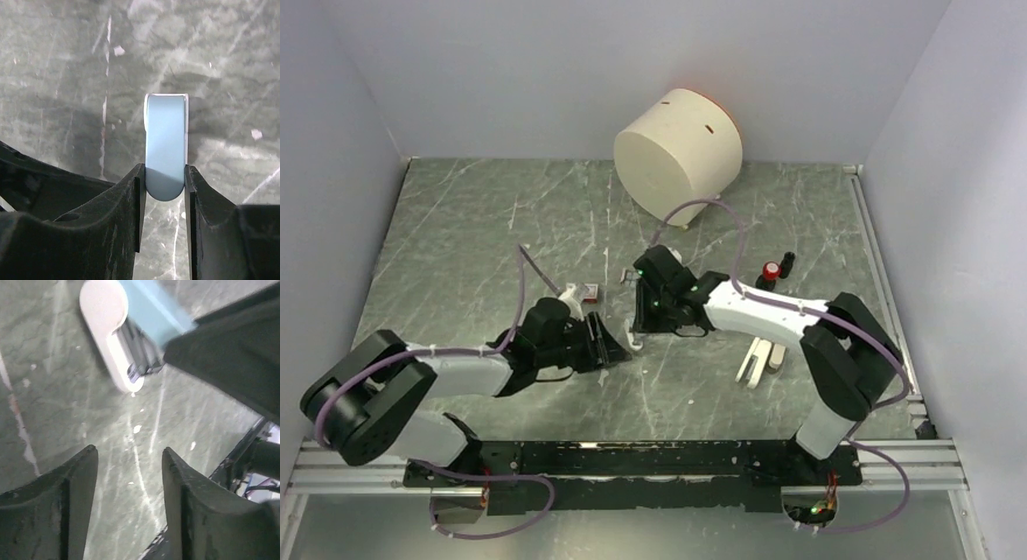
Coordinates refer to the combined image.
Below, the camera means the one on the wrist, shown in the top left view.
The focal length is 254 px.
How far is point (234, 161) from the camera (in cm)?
18.2
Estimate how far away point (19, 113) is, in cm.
24.0
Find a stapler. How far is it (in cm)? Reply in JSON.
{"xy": [164, 137], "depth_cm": 13.7}
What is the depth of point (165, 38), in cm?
16.6
